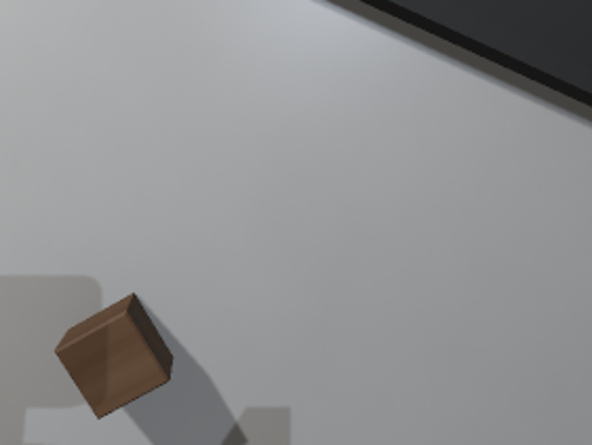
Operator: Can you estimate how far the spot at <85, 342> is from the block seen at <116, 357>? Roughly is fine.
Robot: 0.01 metres
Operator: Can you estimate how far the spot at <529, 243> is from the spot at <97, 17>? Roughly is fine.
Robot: 0.16 metres
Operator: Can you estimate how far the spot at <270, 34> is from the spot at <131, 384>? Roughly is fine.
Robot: 0.12 metres
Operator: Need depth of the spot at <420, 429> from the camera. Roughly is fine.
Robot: 0.28 metres
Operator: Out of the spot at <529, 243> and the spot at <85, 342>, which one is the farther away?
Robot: the spot at <529, 243>
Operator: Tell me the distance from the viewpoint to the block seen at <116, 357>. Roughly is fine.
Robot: 0.23 metres
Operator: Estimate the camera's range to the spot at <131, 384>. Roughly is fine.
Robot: 0.24 metres
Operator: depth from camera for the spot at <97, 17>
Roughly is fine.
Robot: 0.25 metres
